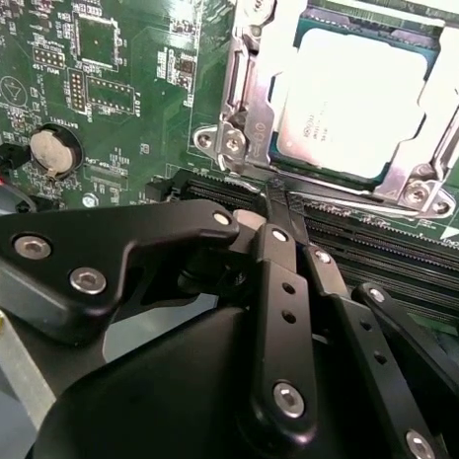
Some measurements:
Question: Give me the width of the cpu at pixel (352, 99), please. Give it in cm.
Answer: 4.4

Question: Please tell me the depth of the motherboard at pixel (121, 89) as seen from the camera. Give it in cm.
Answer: 15.0

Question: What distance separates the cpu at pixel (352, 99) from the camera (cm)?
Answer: 12.5

